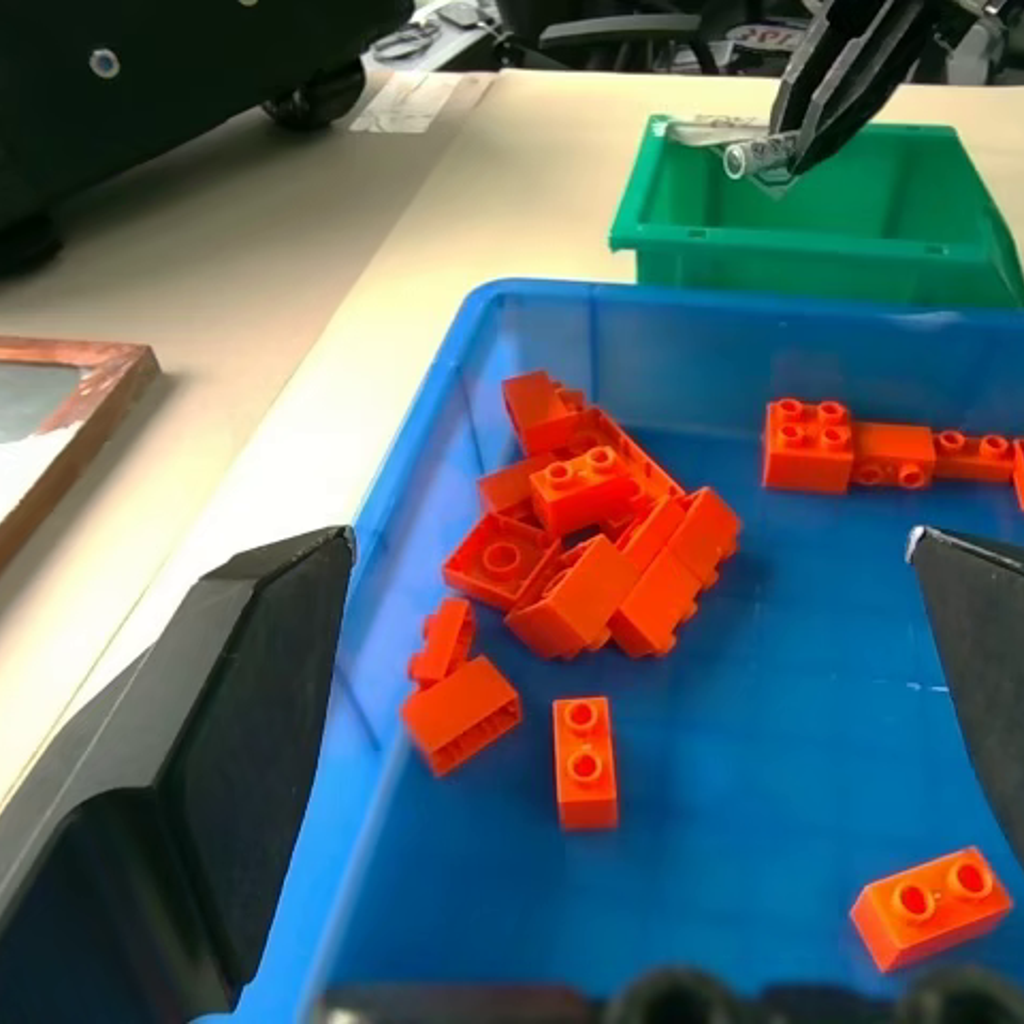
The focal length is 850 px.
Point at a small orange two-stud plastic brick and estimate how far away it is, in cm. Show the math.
Position in the image: (918, 912)
Edge pixels: (860, 935), (997, 881)
Span in the image = √((997 - 860)² + (935 - 881)²) = 147 px
True span ≈ 3.3 cm
Distance = focal length × true span / span in the image = 850 × 3.3 / 147 = 19.1 cm
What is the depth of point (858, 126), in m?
0.339
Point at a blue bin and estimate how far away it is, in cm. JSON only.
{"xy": [794, 769], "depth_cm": 22.9}
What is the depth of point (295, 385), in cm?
37.2
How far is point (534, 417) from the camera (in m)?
0.301
